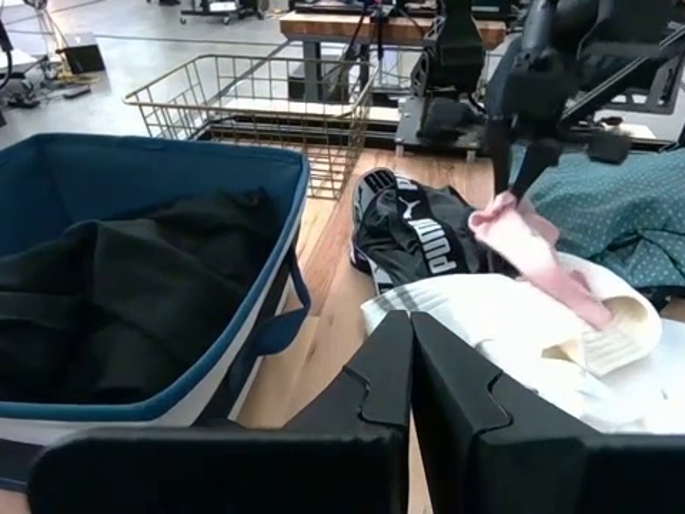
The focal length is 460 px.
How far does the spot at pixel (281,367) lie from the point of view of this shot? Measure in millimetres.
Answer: 394 millimetres or so.
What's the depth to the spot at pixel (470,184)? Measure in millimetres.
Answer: It's 647 millimetres away.
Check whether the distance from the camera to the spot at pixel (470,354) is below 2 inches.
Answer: nope
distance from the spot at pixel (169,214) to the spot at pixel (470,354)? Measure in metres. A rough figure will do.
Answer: They're about 0.40 metres apart.
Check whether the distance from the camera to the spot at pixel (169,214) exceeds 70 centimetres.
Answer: nope
